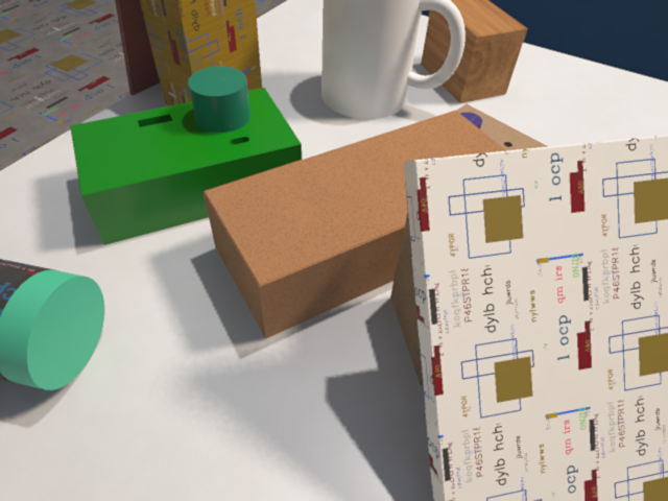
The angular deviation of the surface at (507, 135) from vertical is 90 deg.
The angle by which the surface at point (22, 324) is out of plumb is 63 deg.
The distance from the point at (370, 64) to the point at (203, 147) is 14.3 centimetres.
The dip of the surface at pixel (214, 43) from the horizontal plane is 90 deg.
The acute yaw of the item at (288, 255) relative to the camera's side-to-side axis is 30 deg.
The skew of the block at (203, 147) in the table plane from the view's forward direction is 64 deg.
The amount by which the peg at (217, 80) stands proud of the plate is 2.6 centimetres.
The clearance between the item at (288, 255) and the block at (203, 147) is 2.0 centimetres.
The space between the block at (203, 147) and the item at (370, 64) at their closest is 6.1 centimetres.
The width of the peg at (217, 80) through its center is 3.5 centimetres.
